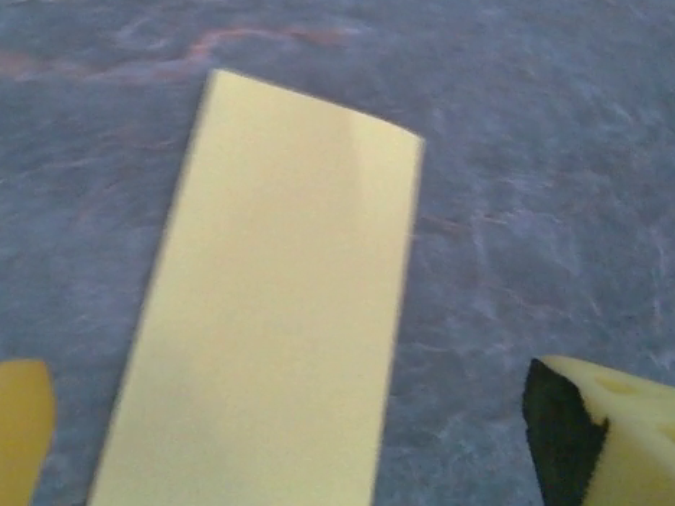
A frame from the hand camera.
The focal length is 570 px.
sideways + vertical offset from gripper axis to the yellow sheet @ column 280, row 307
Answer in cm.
0.1 centimetres to the left and 7.2 centimetres down
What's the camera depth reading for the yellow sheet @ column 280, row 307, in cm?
22.4 centimetres
